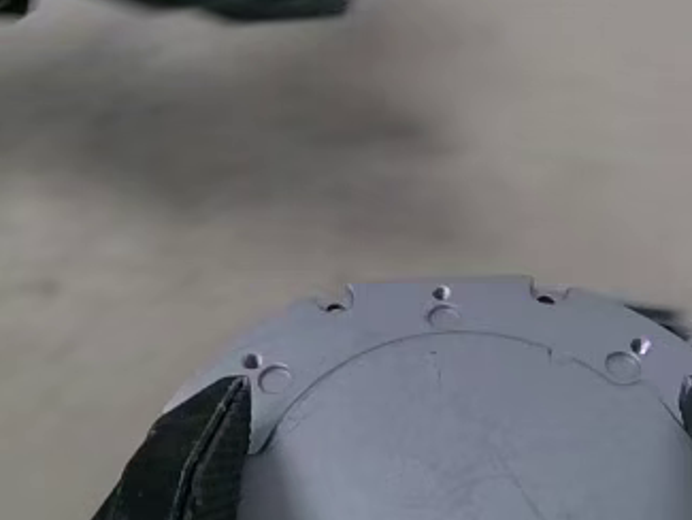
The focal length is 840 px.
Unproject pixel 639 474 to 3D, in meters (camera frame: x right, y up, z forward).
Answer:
(0.033, -0.024, 0.094)

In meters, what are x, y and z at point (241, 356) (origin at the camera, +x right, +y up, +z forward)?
(-0.014, -0.013, 0.114)

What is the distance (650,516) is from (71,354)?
123 mm

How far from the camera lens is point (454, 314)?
115 millimetres

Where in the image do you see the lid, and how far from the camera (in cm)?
[471, 516], 9.1 cm

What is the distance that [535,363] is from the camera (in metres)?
0.108

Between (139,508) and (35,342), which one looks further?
(35,342)

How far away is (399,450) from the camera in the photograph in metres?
0.098

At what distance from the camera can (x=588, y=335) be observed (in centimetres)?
11.2

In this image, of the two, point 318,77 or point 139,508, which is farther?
point 318,77

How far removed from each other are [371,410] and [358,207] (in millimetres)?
90

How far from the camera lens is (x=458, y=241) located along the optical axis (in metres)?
0.175

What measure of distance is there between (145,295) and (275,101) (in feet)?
0.221

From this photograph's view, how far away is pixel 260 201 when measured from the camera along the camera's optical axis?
0.195 meters

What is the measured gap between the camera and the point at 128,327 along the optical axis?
17.6 centimetres

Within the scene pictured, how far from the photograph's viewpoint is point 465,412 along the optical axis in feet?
0.335

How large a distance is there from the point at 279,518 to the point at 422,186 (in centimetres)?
10.9

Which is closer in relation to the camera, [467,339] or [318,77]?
[467,339]
